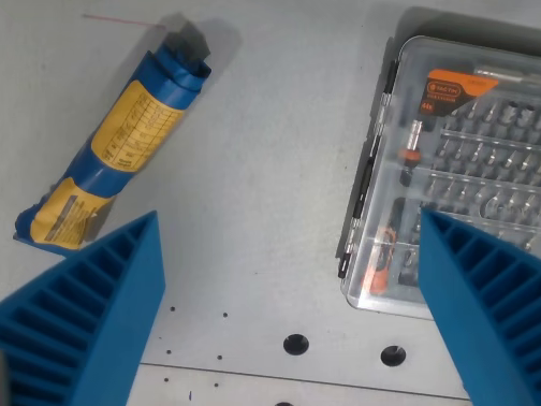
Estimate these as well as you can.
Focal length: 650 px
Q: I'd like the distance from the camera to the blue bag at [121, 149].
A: 0.368 m, roughly.
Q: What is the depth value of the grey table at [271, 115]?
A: Estimated at 0.392 m.
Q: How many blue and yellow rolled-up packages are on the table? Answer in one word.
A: One
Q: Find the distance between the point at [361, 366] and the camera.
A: Somewhere near 0.473 m.
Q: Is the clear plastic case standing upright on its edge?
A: No, it's lying flat.
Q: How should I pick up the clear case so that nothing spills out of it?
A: Keep it level and the lid closed.
